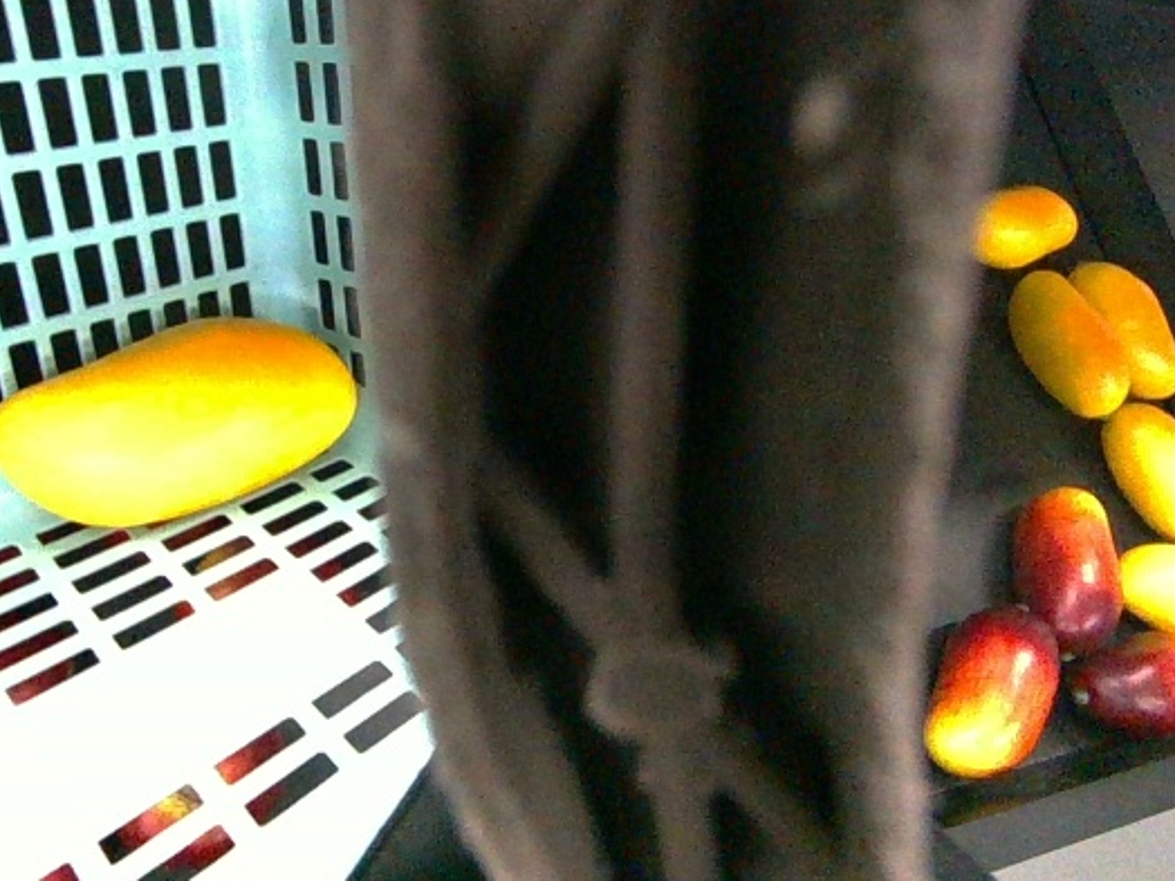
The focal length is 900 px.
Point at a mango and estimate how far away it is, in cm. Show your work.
Position in the image: (202, 411)
Edges: (18, 490), (336, 356)
Span in pixels = sqrt((336 - 18)^2 + (490 - 356)^2) = 345 px
True span: about 10.6 cm
Distance = focal length * true span / span in pixels = 900 * 10.6 / 345 = 27.7 cm
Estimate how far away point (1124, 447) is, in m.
0.72
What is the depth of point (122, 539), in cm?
27.1
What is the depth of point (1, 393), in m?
0.28
